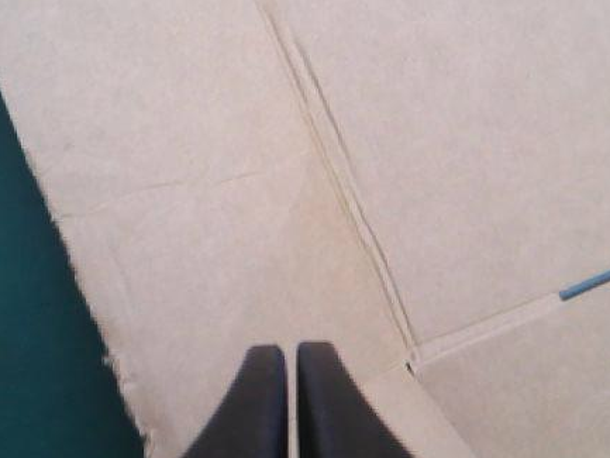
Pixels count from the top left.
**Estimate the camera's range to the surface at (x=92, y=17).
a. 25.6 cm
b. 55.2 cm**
a. 25.6 cm

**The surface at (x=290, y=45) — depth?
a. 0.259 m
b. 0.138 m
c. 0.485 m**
a. 0.259 m

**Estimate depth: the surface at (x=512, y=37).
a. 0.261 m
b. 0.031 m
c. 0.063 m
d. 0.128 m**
a. 0.261 m

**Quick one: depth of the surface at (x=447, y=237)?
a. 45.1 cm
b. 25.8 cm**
b. 25.8 cm

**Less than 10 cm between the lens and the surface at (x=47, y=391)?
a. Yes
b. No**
b. No

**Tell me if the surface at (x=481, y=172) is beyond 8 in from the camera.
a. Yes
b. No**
a. Yes

